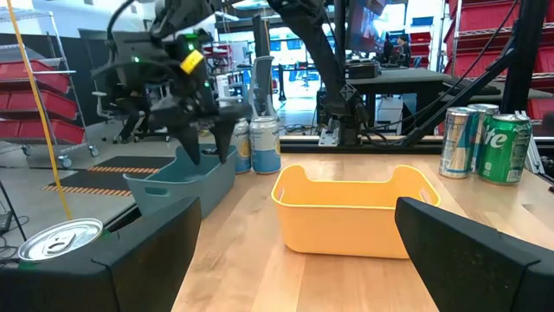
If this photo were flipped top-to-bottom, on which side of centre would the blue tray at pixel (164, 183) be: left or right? left
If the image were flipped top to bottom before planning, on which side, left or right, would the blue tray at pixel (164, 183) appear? left
